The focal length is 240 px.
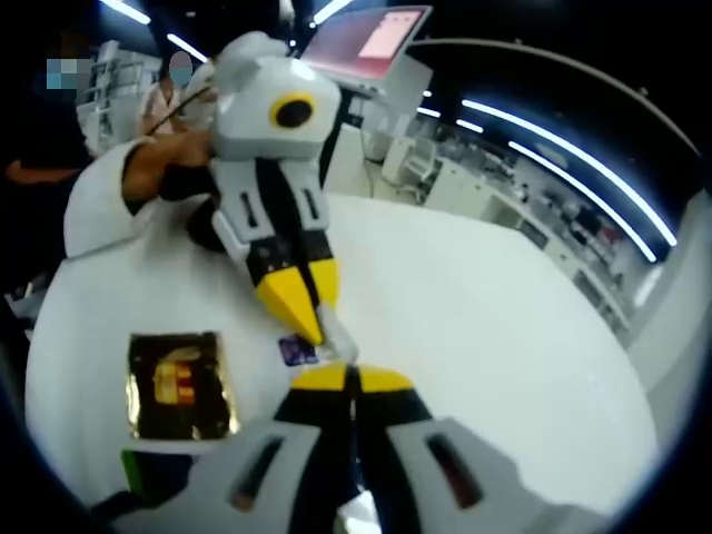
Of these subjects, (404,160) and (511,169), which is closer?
(404,160)

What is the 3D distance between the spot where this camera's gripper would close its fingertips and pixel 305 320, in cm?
4.5

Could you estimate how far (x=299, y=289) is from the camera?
5.20 inches

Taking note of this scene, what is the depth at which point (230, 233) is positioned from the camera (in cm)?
12.2

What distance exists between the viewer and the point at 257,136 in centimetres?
11.6

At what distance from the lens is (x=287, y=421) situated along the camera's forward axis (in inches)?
2.59

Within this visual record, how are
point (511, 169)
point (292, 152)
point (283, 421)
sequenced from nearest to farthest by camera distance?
point (283, 421), point (292, 152), point (511, 169)

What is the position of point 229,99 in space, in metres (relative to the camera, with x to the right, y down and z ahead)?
(-0.071, -0.094, 0.094)

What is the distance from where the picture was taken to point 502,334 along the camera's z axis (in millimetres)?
215

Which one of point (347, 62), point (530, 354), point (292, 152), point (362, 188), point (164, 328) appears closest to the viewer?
point (164, 328)

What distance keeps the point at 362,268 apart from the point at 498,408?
18.4 cm

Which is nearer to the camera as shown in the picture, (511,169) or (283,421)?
(283,421)

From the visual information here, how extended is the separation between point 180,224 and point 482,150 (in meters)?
5.259

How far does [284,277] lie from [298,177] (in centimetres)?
7.7

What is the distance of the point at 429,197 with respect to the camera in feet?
9.072

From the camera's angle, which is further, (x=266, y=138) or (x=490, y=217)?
(x=490, y=217)

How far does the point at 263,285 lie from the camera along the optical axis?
12.5 centimetres

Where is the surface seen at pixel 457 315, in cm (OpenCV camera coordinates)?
(10.6, 5.3, 21.9)

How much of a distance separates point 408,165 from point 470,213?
4.088 feet

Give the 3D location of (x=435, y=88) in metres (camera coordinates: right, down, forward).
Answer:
(1.811, -3.904, 3.879)

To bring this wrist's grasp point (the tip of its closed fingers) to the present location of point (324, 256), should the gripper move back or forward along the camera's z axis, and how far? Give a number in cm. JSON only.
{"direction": "forward", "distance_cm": 2.3}

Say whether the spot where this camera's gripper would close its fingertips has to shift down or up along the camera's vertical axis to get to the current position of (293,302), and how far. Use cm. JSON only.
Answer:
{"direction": "up", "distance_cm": 3.4}

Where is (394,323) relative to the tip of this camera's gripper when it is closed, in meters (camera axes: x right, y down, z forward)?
(0.021, -0.007, 0.057)

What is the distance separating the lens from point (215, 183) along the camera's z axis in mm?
123

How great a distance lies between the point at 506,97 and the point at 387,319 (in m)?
4.924

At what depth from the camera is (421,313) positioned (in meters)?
0.204

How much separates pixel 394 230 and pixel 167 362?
0.992 ft
